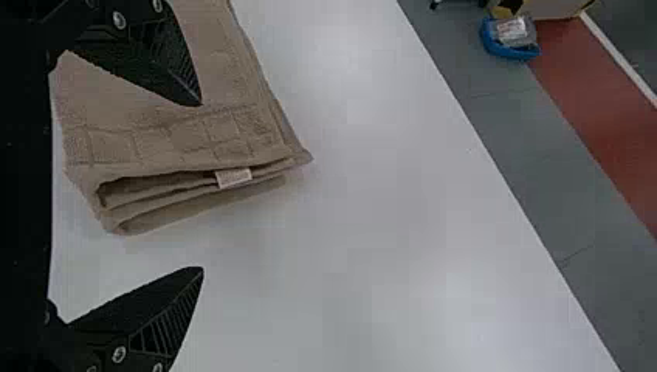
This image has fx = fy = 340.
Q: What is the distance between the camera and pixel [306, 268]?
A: around 28.7 centimetres
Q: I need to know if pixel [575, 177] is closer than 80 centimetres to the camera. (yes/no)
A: no
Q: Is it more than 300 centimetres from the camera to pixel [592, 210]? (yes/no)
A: no
